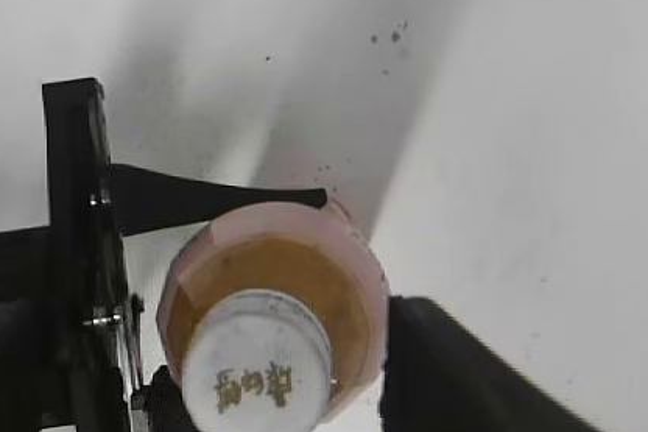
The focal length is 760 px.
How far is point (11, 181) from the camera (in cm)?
38.5
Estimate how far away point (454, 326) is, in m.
0.107
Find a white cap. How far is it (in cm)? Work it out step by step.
Location: (259, 362)
Edges: (181, 372), (332, 372)
Size in the image = 332 - 181 = 151 px
True size ≈ 2.9 cm
Distance from the camera = focal length * true size / size in the image = 760 * 2.9 / 151 = 14.6 cm
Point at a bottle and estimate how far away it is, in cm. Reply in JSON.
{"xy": [276, 295], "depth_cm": 16.4}
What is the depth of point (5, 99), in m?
0.383
